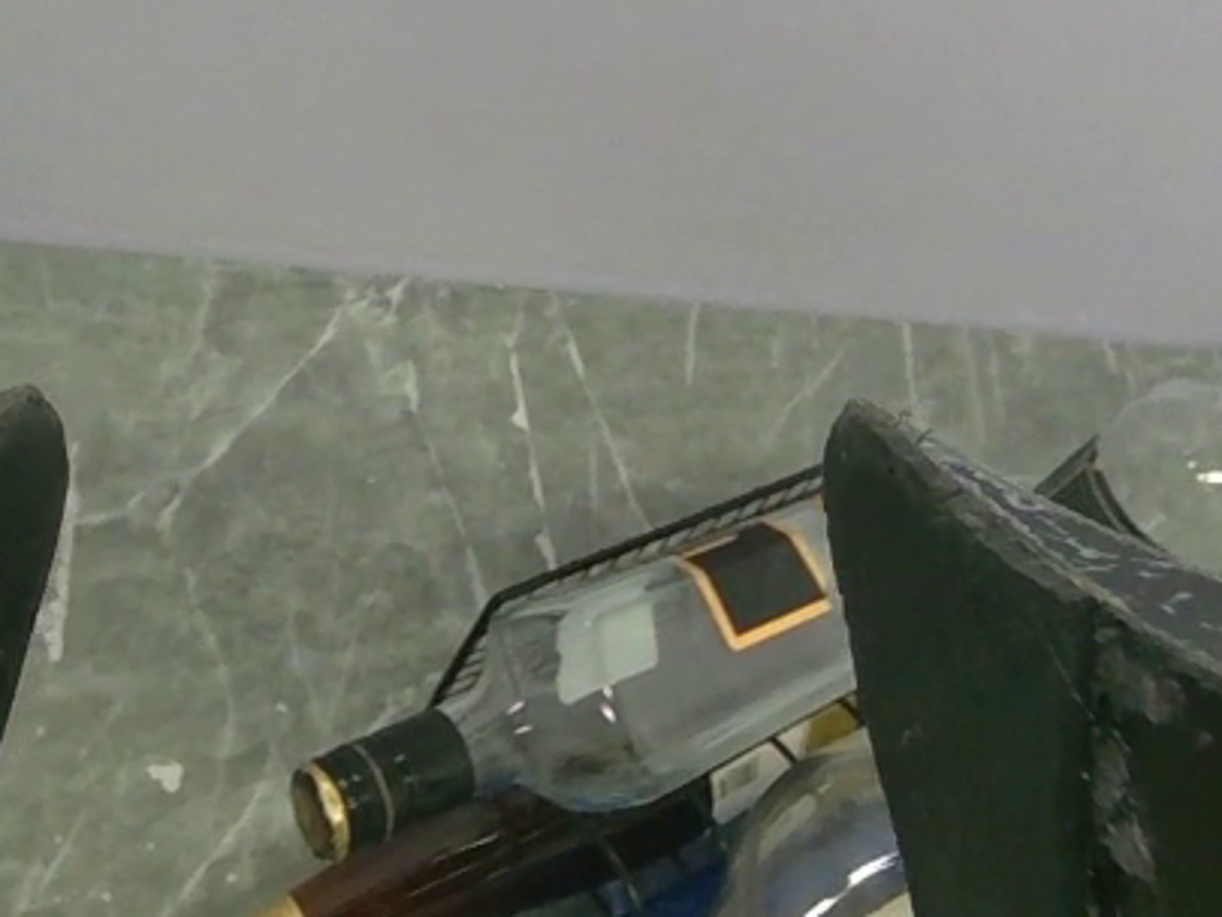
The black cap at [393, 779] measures 1.0 in across.
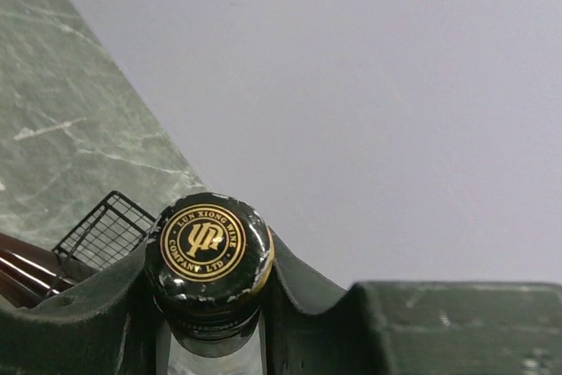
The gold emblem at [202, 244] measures 0.9 in across.
